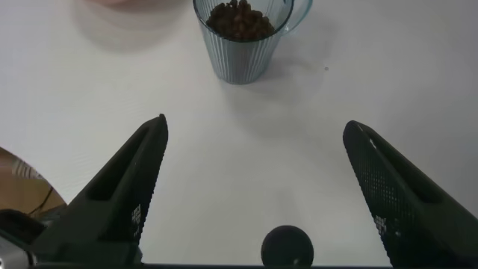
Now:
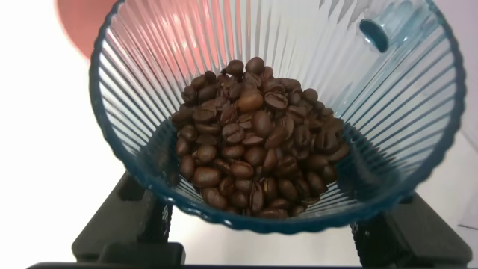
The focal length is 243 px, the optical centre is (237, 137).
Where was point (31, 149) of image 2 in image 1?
[52, 92]
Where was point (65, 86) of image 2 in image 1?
[63, 41]
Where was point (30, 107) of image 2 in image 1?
[44, 63]
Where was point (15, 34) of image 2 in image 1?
[21, 17]
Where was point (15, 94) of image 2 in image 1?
[32, 58]
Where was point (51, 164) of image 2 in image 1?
[68, 99]
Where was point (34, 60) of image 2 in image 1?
[38, 30]
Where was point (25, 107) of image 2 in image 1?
[41, 64]
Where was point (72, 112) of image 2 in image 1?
[73, 58]
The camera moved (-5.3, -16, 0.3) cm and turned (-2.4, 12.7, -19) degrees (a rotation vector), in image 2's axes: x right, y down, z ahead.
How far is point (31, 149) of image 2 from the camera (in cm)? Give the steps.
Match in image 1: (52, 92)
Lens distortion: small
Corrected for the turn = (52, 92) rotated by (2.4, -12.7, 19) degrees = (-20, -12)
Disparity in y = -12 − 149 = -161 px
Pixels from centre = -12 − 137 = -149 px
Depth = (focal length × move down − pixels from centre × move ahead) ÷ disparity = (243 × (-16) − (-149) × 0.3) ÷ (-161) = (-3888 − (-44.7)) ÷ (-161) = -3843.3 ÷ (-161) = 23.9 cm
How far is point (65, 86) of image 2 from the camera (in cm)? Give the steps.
Match in image 1: (63, 41)
Lens distortion: small
Corrected for the turn = (63, 41) rotated by (2.4, -12.7, 19) degrees = (16, -66)
Disparity in y = -66 − 86 = -152 px
Pixels from centre = -66 − 137 = -203 px
Depth = (focal length × move down − pixels from centre × move ahead) ÷ disparity = (243 × (-16) − (-203) × 0.3) ÷ (-152) = (-3888 − (-60.9)) ÷ (-152) = -3827.1 ÷ (-152) = 25.2 cm
